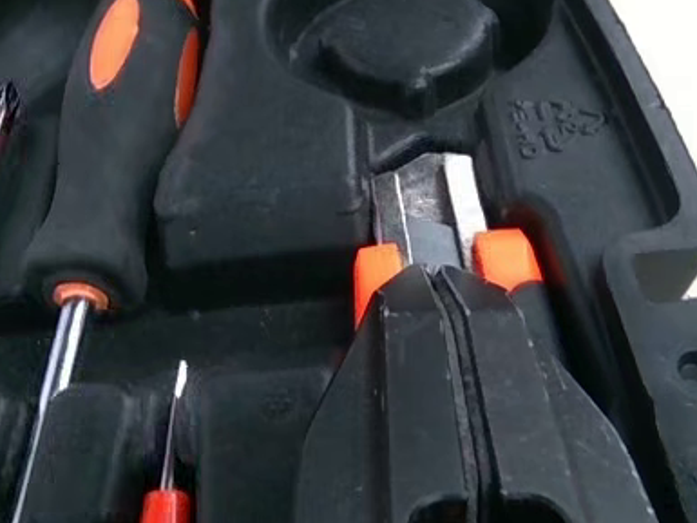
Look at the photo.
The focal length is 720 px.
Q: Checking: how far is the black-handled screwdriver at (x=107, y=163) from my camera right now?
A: around 125 mm
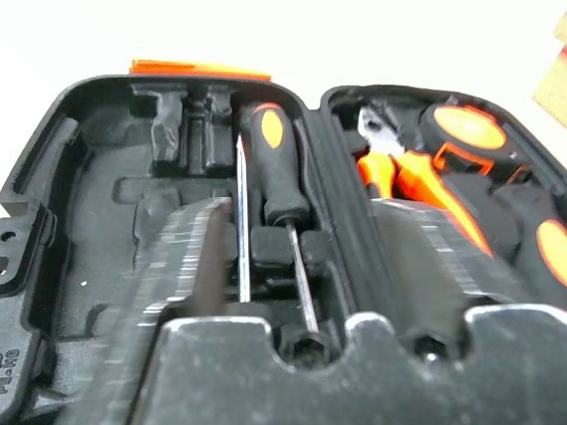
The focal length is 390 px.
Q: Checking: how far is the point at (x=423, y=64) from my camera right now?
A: around 385 mm
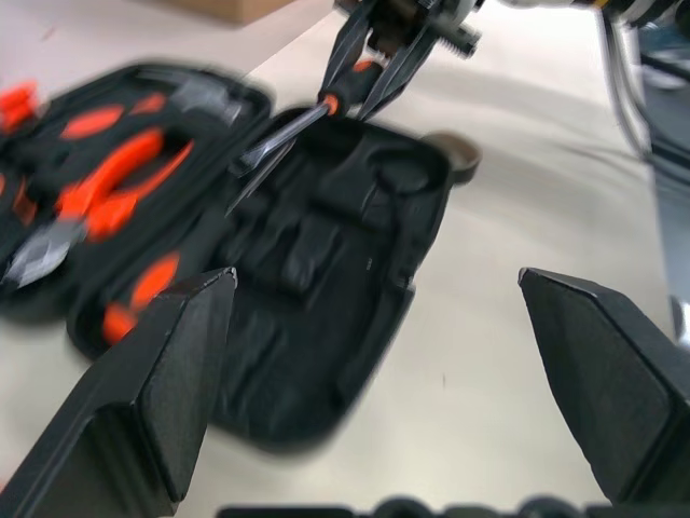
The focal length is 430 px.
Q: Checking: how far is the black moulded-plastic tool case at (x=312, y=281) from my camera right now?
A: around 231 mm
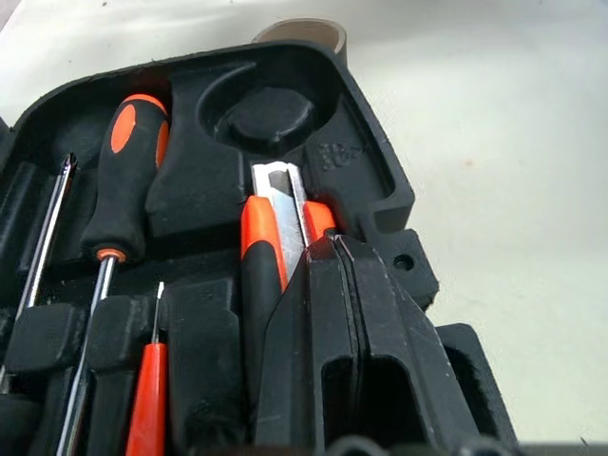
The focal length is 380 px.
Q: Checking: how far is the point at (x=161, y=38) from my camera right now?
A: around 229 mm
